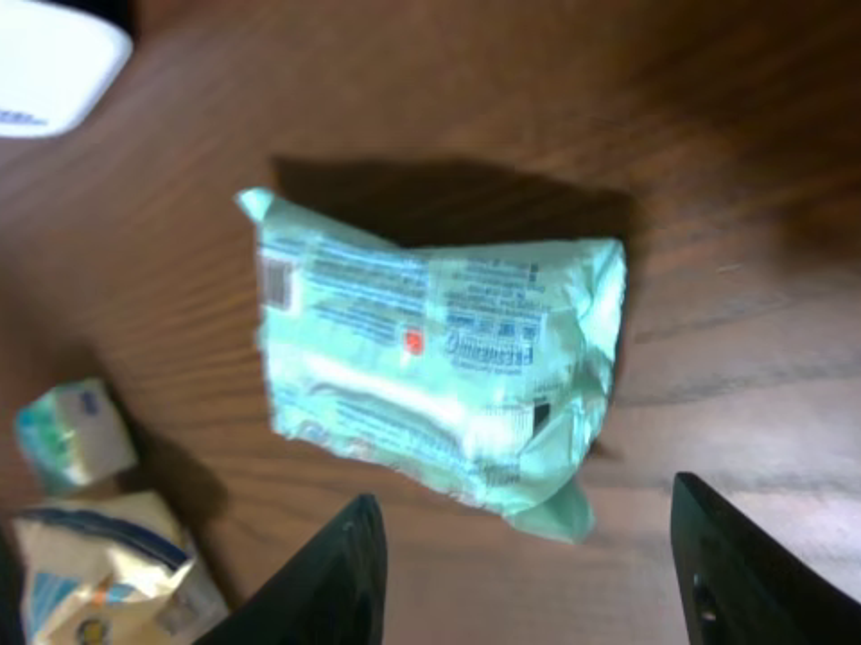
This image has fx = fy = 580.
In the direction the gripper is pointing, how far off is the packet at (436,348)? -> 48 mm
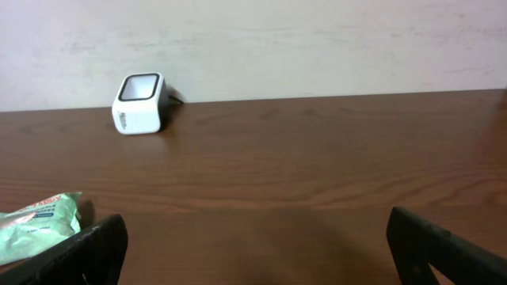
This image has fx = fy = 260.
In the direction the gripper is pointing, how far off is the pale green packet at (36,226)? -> 137 mm
